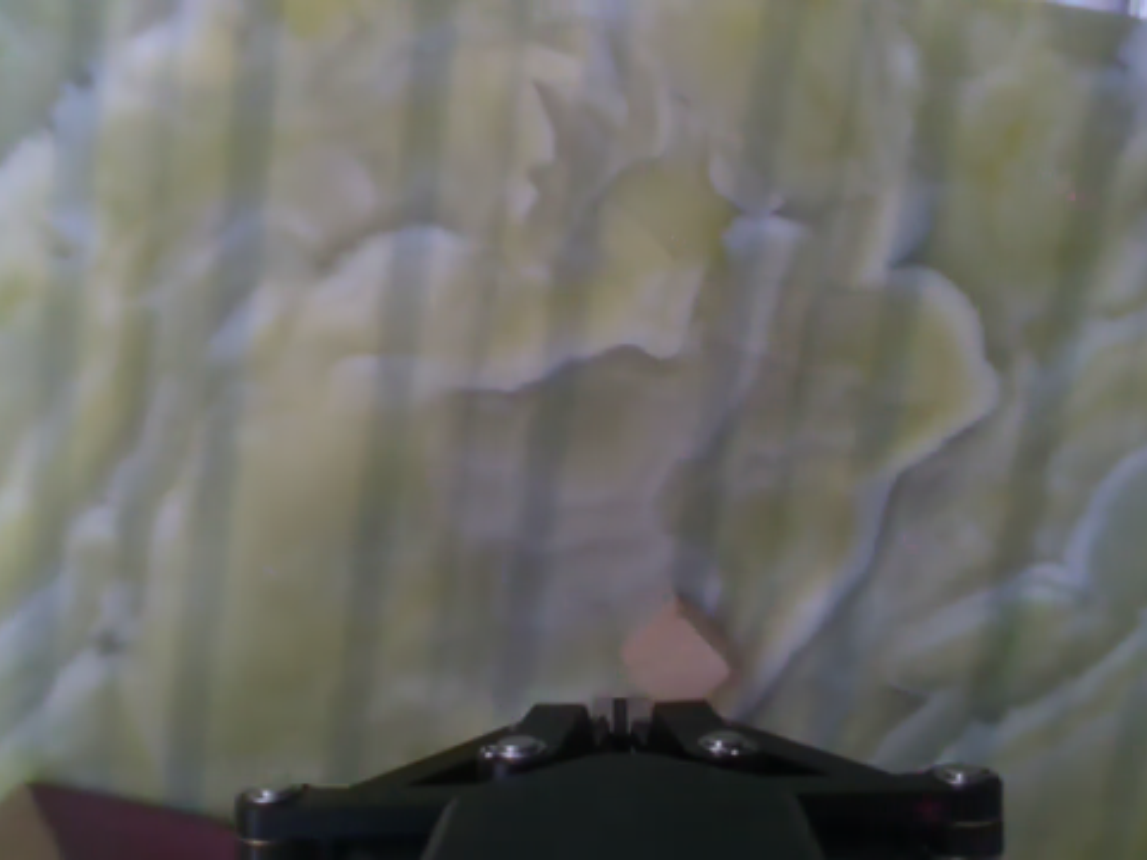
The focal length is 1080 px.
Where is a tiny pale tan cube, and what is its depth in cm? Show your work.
Location: (675, 648)
Edge pixels: (643, 693), (711, 626)
Apparent size = sqrt((711 - 643)^2 + (693 - 626)^2) = 95 px
True size: about 2.4 cm
Depth = focal length * true size / apparent size = 1080 * 2.4 / 95 = 27.3 cm
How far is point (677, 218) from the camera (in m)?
0.260
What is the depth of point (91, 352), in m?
0.262
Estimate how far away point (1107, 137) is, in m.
0.259
